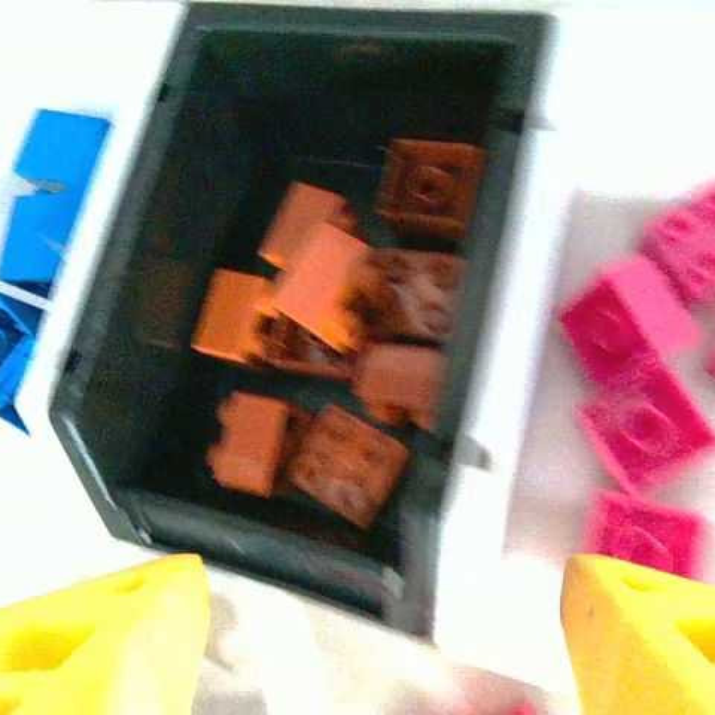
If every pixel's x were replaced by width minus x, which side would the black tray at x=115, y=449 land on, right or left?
right

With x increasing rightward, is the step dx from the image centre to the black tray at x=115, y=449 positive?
no

